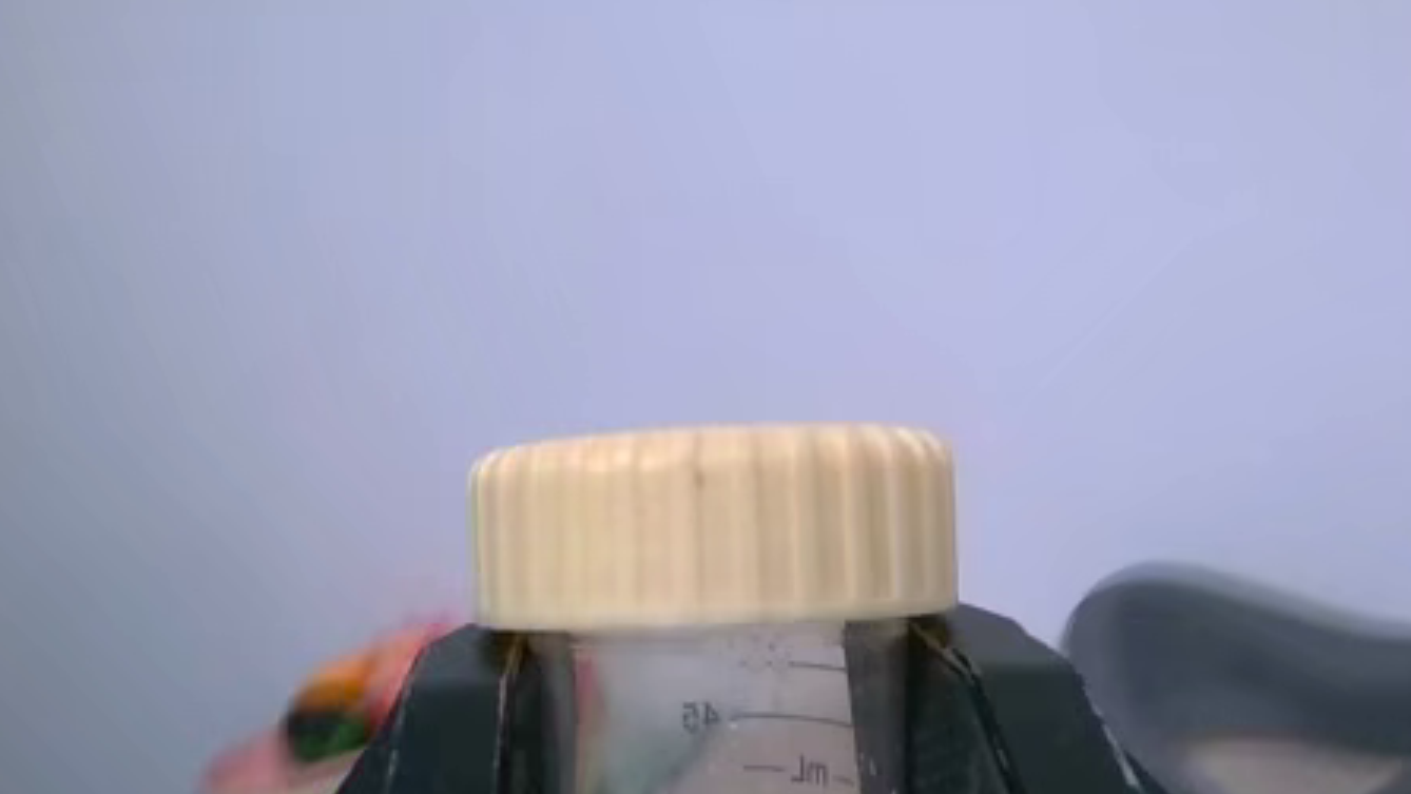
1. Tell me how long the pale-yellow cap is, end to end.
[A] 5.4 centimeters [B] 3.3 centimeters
[B] 3.3 centimeters
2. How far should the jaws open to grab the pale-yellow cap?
1.2 centimeters
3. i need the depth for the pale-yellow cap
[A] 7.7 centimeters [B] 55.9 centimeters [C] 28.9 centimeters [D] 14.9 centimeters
[A] 7.7 centimeters
